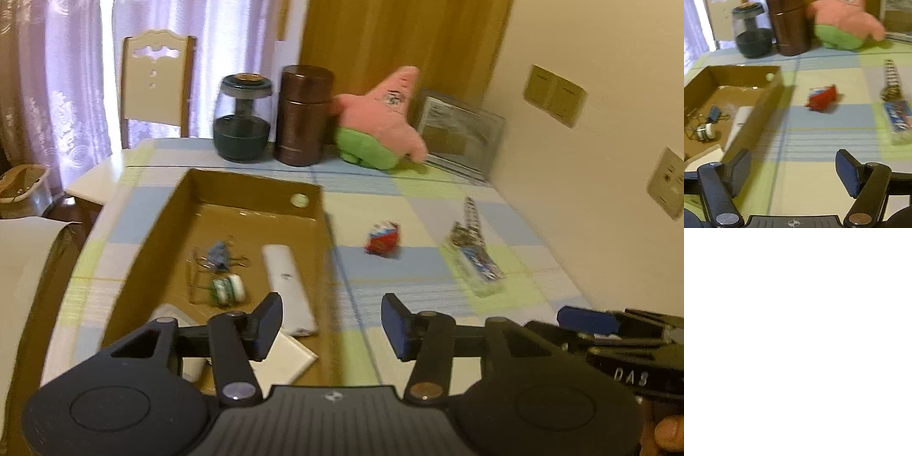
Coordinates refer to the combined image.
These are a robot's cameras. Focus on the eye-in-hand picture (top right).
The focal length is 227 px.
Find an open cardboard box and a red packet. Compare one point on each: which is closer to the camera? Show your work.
Open cardboard box: pixel (734, 74), depth ≈ 56.6 cm
Red packet: pixel (823, 97), depth ≈ 43.6 cm
Compare the depths: 43.6 < 56.6
Answer: red packet
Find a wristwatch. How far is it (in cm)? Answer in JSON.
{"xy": [891, 81], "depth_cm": 38.4}
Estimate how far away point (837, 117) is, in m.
0.433
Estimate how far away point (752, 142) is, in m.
0.399
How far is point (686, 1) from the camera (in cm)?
149.5
